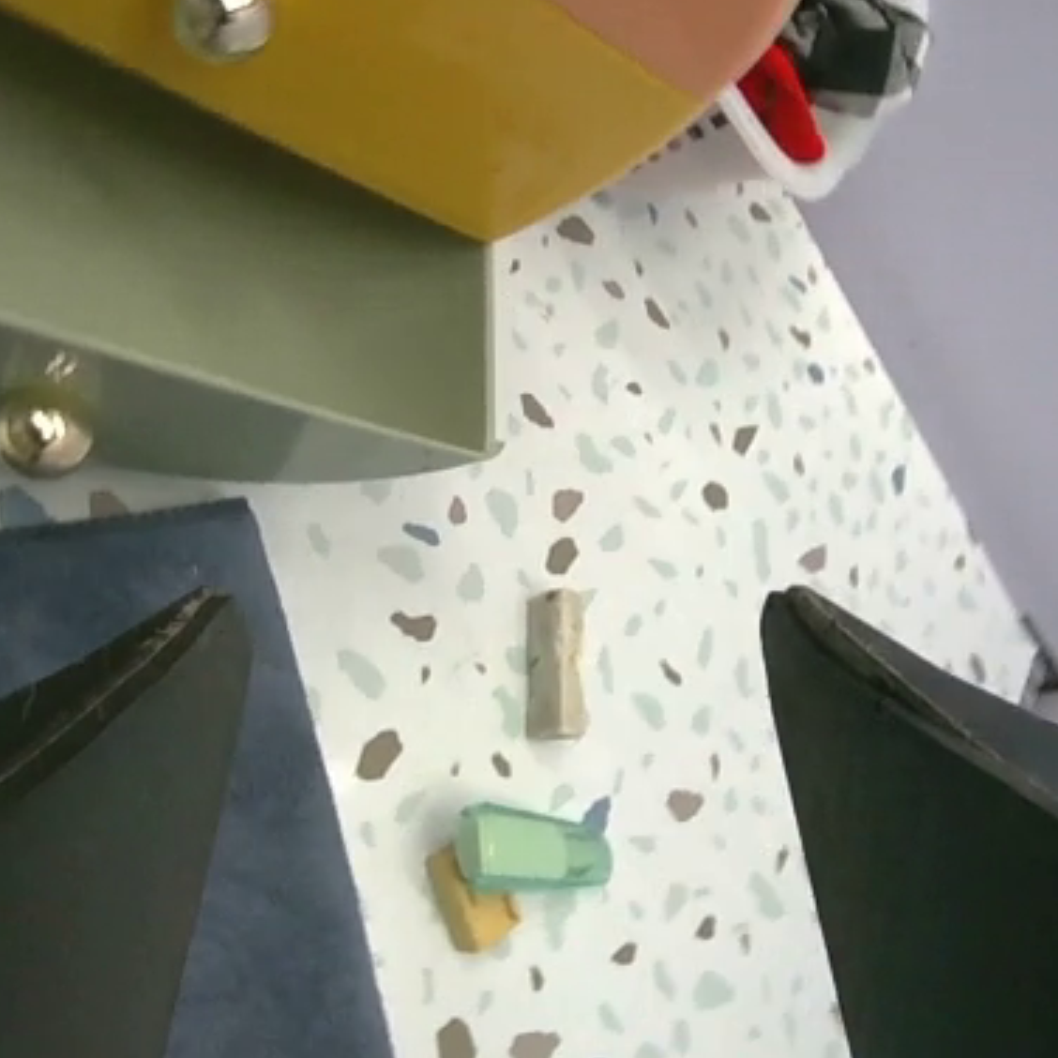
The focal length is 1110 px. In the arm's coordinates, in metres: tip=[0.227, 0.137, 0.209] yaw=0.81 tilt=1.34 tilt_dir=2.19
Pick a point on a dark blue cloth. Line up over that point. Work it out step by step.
Dark blue cloth: pixel (12, 578)
Spot straight below the gripper: (16, 756)
Offset right in the picture: about -0.013 m
Offset up in the picture: about 0.041 m
Picture right, in the arm's axes = (cos(yaw), sin(yaw)) = (cos(0.81), sin(0.81)) = (0.689, 0.724)
Picture up, in the arm's axes = (-sin(yaw), cos(yaw)) = (-0.724, 0.689)
Move = offset right * picture right + offset up * picture up = -0.013 * (0.689, 0.724) + 0.041 * (-0.724, 0.689) = (-0.039, 0.019) m
New position = tip + move = (0.227, 0.137) + (-0.039, 0.019) = (0.188, 0.156) m
Distance to move = sqrt((-0.039)^2 + 0.019^2) = 0.043 m
Lined up before moving (within 0.02 m)? 0.043 >= 0.02, so no
